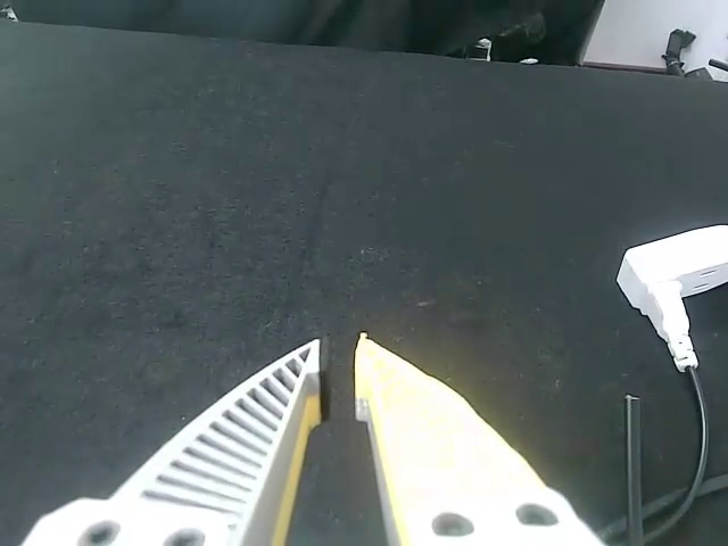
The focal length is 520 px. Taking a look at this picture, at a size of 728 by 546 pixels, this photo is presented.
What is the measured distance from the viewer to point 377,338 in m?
0.241

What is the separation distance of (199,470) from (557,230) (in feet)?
0.803

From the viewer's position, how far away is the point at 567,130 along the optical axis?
13.41 inches

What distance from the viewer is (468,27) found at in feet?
1.500

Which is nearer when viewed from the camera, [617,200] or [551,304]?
[551,304]

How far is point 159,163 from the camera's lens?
12.60 inches

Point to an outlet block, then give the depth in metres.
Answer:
(679,269), 0.234 metres

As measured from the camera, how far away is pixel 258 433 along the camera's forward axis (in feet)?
0.334

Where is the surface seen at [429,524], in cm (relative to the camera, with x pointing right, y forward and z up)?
(1.1, 7.5, -3.7)

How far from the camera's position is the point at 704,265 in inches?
9.25

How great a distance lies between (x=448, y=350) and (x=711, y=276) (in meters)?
0.128

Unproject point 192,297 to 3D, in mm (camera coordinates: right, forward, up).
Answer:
(-79, 256, -15)

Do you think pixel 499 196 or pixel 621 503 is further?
pixel 499 196

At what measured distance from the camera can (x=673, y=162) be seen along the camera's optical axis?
32.1cm

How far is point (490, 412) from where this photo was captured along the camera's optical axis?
21.9 cm

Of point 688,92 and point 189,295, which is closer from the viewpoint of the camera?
point 189,295

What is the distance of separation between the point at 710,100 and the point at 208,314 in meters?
0.369

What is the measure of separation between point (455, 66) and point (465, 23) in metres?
0.090
